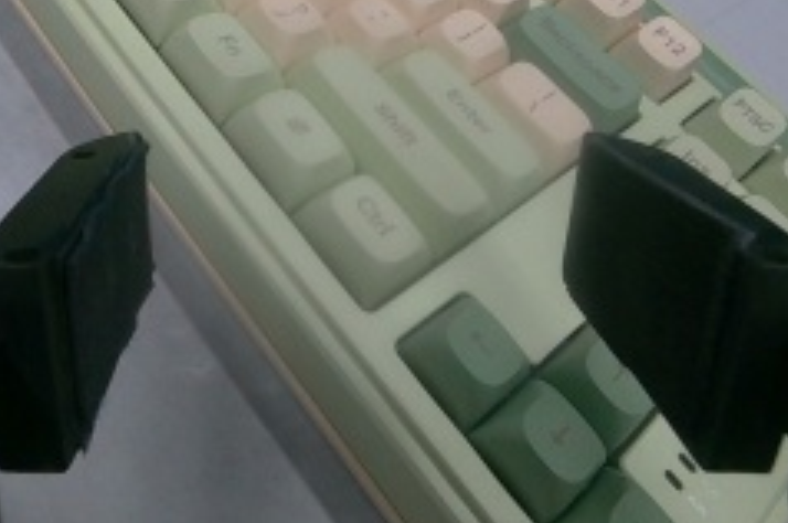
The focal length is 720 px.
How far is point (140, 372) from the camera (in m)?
0.13
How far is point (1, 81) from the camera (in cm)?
16.2
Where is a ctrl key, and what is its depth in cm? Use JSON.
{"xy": [355, 223], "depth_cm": 13.3}
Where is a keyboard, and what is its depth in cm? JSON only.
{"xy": [316, 4], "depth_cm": 16.8}
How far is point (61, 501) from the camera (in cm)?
11.7
